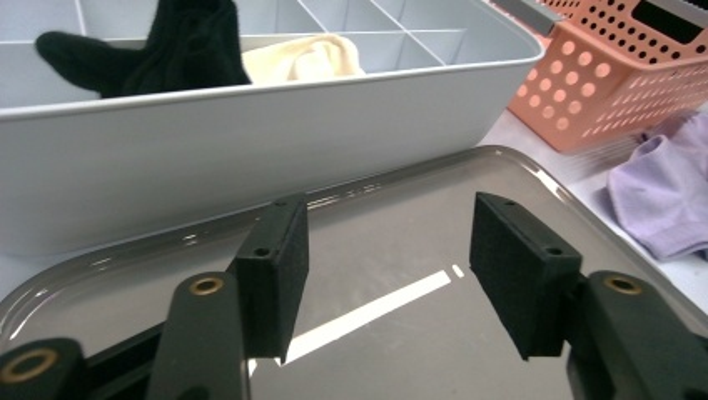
In the real scene, the spot at column 333, row 357 and the lavender cloth located at column 660, row 200 are separated by 10.4 inches, point to point.
As the crow flies, the spot at column 566, row 174 to the spot at column 80, row 250 is 12.0 inches.
Between the lavender cloth located at column 660, row 200 and the spot at column 96, row 179, the more distant from the lens is the lavender cloth located at column 660, row 200.
In this image, the depth of the spot at column 528, row 152 is roughly 11.1 inches.
Relative to the camera, the spot at column 566, row 174 is deeper than the spot at column 80, row 250 by 4.9 inches.
Depth comparison of the spot at column 384, row 160 and the spot at column 333, row 357: the farther is the spot at column 384, row 160.
